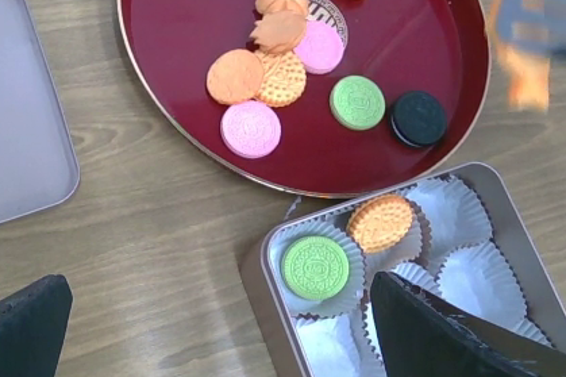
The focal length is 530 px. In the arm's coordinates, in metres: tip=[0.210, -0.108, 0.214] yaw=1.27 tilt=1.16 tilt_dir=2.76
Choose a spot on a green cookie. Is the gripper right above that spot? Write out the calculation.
Green cookie: pixel (315, 266)
Going straight down, the gripper lands at: (164, 336)
Gap right in the image ≈ 0.099 m
Gap up in the image ≈ 0.045 m
Image right, in the arm's axes = (cos(yaw), sin(yaw)) = (cos(1.27), sin(1.27)) = (0.296, 0.955)
Image up, in the arm's axes = (-sin(yaw), cos(yaw)) = (-0.955, 0.296)
Move = gap right × image right + gap up × image up = 0.099 × (0.296, 0.955) + 0.045 × (-0.955, 0.296) = (-0.014, 0.108) m
Target = tip + move = (0.210, -0.108) + (-0.014, 0.108) = (0.196, 0.000) m
Length of the move = √((-0.014)² + 0.108²) = 0.109 m
Lined up (within 0.02 m)? 0.109 ≥ 0.02, so no
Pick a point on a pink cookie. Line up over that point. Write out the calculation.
Pink cookie: pixel (249, 124)
Going straight down, the gripper lands at: (164, 336)
Gap right in the image ≈ 0.056 m
Gap up in the image ≈ 0.149 m
Image right, in the arm's axes = (cos(yaw), sin(yaw)) = (cos(1.27), sin(1.27)) = (0.296, 0.955)
Image up, in the arm's axes = (-sin(yaw), cos(yaw)) = (-0.955, 0.296)
Move = gap right × image right + gap up × image up = 0.056 × (0.296, 0.955) + 0.149 × (-0.955, 0.296) = (-0.126, 0.098) m
Target = tip + move = (0.210, -0.108) + (-0.126, 0.098) = (0.084, -0.010) m
Length of the move = √((-0.126)² + 0.098²) = 0.160 m
Lined up before the move (within 0.02 m)? 0.160 ≥ 0.02, so no
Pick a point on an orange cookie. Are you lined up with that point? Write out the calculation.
Orange cookie: pixel (237, 74)
Going straight down, the gripper lands at: (164, 336)
Gap right in the image ≈ 0.046 m
Gap up in the image ≈ 0.185 m
Image right, in the arm's axes = (cos(yaw), sin(yaw)) = (cos(1.27), sin(1.27)) = (0.296, 0.955)
Image up, in the arm's axes = (-sin(yaw), cos(yaw)) = (-0.955, 0.296)
Move = gap right × image right + gap up × image up = 0.046 × (0.296, 0.955) + 0.185 × (-0.955, 0.296) = (-0.163, 0.099) m
Target = tip + move = (0.210, -0.108) + (-0.163, 0.099) = (0.047, -0.009) m
Length of the move = √((-0.163)² + 0.099²) = 0.191 m
Lined up (within 0.02 m)? 0.191 ≥ 0.02, so no
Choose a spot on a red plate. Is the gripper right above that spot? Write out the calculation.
Red plate: pixel (416, 34)
Going straight down, the gripper lands at: (164, 336)
Gap right in the image ≈ 0.205 m
Gap up in the image ≈ 0.250 m
Image right, in the arm's axes = (cos(yaw), sin(yaw)) = (cos(1.27), sin(1.27)) = (0.296, 0.955)
Image up, in the arm's axes = (-sin(yaw), cos(yaw)) = (-0.955, 0.296)
Move = gap right × image right + gap up × image up = 0.205 × (0.296, 0.955) + 0.250 × (-0.955, 0.296) = (-0.178, 0.270) m
Target = tip + move = (0.210, -0.108) + (-0.178, 0.270) = (0.032, 0.162) m
Length of the move = √((-0.178)² + 0.270²) = 0.323 m
Lined up (within 0.02 m)? 0.323 ≥ 0.02, so no
